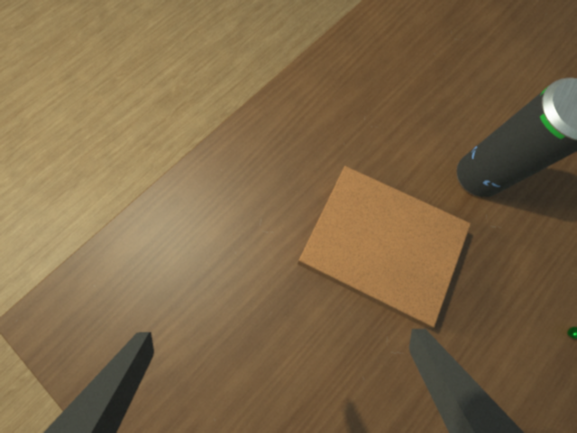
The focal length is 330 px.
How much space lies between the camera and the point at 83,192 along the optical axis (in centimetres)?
119.3

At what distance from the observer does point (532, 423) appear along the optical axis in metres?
0.308

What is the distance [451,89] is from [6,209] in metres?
1.415

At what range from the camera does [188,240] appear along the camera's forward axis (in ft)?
1.131

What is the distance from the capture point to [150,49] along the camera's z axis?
136.2 cm

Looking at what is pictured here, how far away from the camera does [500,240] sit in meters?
0.353

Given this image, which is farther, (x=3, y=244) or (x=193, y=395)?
(x=3, y=244)

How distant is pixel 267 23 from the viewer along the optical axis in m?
1.412

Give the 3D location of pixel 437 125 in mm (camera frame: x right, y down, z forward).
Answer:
(173, -105, 388)

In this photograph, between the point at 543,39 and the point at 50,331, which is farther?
the point at 543,39

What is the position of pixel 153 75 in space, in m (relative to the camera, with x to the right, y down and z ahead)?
(-0.536, -0.561, 1.330)

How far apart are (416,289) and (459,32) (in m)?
0.336

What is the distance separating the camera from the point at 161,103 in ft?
4.255

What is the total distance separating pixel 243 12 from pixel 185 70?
373 mm

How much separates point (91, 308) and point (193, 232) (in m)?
0.120

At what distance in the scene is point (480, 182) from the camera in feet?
1.107
